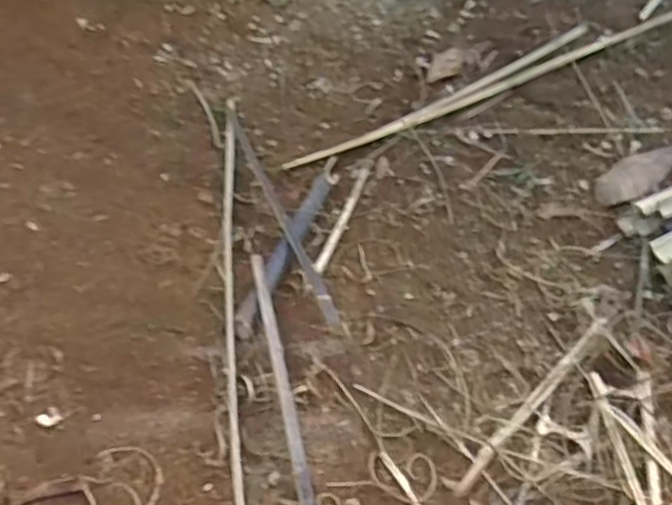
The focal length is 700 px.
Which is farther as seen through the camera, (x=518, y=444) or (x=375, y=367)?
(x=375, y=367)

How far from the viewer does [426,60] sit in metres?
1.260

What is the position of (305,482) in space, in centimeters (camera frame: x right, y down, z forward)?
(-3.5, 26.3, 80.0)

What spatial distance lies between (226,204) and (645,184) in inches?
25.04

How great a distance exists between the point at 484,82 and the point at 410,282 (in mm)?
444

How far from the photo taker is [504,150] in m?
1.119

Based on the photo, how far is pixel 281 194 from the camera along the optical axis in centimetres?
106.3

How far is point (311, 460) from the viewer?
834 mm

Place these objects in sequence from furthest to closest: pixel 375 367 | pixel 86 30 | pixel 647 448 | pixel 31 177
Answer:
pixel 86 30, pixel 31 177, pixel 375 367, pixel 647 448

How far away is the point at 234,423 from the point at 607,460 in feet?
1.449

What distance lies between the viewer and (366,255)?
3.361ft

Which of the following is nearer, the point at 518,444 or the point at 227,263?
the point at 518,444

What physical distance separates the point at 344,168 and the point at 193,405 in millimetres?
438

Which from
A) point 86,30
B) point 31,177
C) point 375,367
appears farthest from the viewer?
point 86,30

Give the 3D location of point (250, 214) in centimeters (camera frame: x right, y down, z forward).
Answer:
(-12.9, -5.8, 105.7)

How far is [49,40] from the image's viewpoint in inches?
52.19

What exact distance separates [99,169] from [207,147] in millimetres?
178

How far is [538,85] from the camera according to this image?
1.202 metres

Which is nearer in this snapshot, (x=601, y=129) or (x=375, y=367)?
(x=375, y=367)

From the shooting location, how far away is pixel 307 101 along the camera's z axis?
1.217 metres

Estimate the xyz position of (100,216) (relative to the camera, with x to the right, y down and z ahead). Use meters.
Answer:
(-0.362, -0.056, 1.073)

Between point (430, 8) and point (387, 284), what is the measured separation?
65.4 centimetres

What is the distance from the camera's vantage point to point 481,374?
900 millimetres
